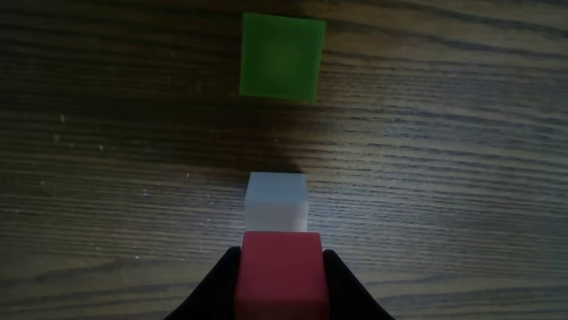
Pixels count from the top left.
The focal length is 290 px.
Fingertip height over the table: 49 millimeters.
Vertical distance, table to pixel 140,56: 0 millimeters.
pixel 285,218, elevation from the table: 25 millimeters.
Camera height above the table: 125 millimeters.
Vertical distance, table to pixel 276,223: 25 millimeters.
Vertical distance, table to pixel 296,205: 24 millimeters.
